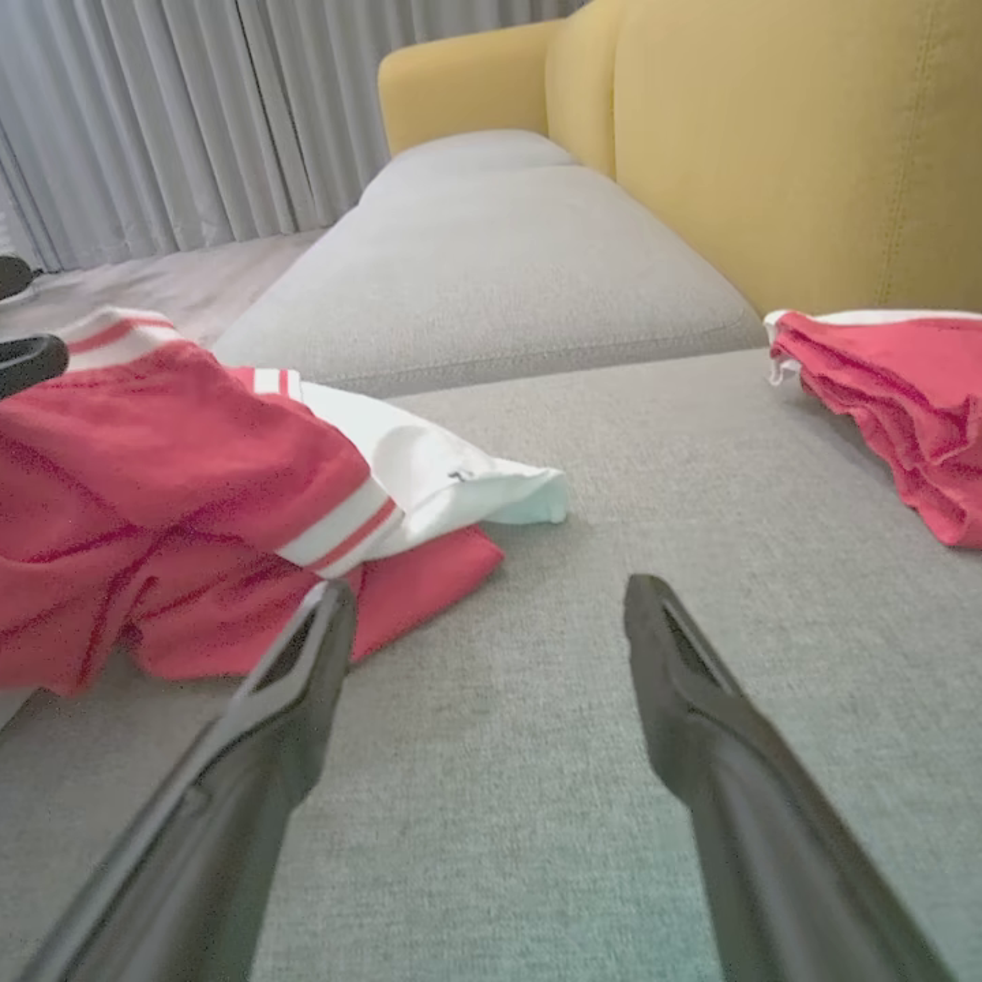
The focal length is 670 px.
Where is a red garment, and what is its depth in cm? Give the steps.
Location: (100, 516)
Edge pixels: (71, 345), (120, 637)
Size in pixels = sqrt((120 - 71)^2 + (637 - 345)^2) = 296 px
True size ≈ 8.2 cm
Depth = focal length * true size / size in pixels = 670 * 8.2 / 296 = 18.6 cm
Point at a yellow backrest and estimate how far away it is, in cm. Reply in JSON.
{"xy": [978, 154], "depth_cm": 45.4}
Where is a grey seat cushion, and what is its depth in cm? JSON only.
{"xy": [499, 274], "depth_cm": 66.0}
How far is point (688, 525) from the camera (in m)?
0.250
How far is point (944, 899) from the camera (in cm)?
14.0
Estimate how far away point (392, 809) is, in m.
0.171
